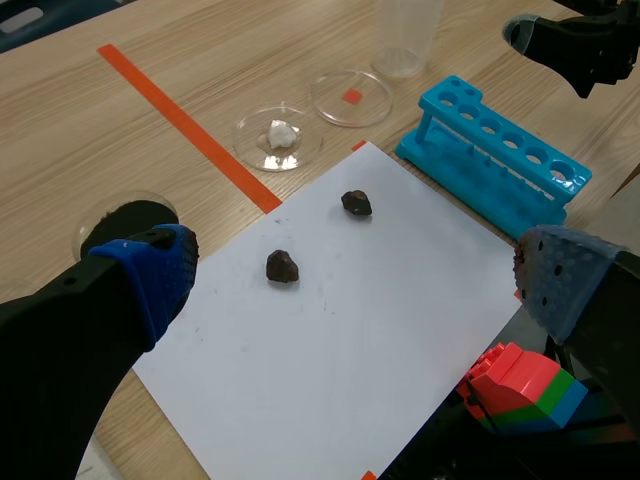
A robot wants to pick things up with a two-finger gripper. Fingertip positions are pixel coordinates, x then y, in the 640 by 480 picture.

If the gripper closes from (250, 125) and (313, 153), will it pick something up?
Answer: Yes

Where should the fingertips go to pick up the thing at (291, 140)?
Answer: [[256, 140], [306, 138]]

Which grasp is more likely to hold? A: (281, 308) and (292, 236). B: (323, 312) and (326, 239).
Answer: A

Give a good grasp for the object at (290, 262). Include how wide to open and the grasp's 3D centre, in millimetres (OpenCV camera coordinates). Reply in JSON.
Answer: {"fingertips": [[254, 272], [310, 267]], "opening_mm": 46, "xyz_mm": [-34, 19, 324]}

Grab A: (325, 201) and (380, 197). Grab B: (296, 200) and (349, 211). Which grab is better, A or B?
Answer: A

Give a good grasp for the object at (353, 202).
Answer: [[330, 201], [383, 211]]

